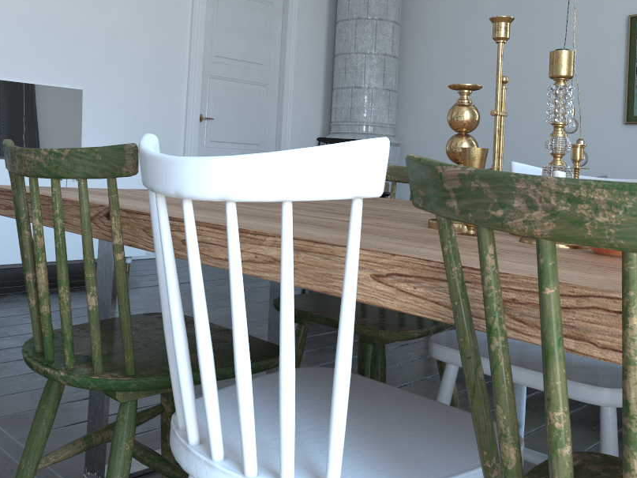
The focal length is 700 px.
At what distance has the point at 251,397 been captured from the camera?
2.73 ft

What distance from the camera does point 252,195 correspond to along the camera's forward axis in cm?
75

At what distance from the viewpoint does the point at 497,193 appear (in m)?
0.59

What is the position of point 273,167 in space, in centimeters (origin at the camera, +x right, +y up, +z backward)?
(-5, 8, -73)

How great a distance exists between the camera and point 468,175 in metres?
0.61

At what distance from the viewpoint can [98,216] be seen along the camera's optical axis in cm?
123

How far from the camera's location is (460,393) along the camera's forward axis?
266cm

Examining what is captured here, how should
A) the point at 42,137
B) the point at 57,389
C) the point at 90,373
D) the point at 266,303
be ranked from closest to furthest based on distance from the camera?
the point at 90,373 < the point at 57,389 < the point at 266,303 < the point at 42,137

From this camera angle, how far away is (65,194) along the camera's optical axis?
1.43 meters

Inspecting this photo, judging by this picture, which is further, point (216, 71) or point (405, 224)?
point (216, 71)

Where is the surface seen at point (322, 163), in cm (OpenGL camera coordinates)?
(0, 8, -72)

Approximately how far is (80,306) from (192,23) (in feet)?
8.90

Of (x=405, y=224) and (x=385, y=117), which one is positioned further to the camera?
(x=385, y=117)

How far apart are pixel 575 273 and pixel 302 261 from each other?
32cm

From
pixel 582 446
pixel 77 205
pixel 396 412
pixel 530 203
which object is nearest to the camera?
pixel 530 203

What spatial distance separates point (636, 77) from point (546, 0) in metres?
0.98

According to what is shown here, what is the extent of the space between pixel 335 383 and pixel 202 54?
5051 millimetres

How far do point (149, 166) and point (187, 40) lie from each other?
4.84 metres

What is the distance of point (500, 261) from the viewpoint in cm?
77

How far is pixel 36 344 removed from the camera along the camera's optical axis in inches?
50.1

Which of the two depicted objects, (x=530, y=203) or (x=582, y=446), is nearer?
(x=530, y=203)

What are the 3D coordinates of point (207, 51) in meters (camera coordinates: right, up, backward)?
(-0.92, 1.55, -5.60)

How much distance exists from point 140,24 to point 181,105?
71cm
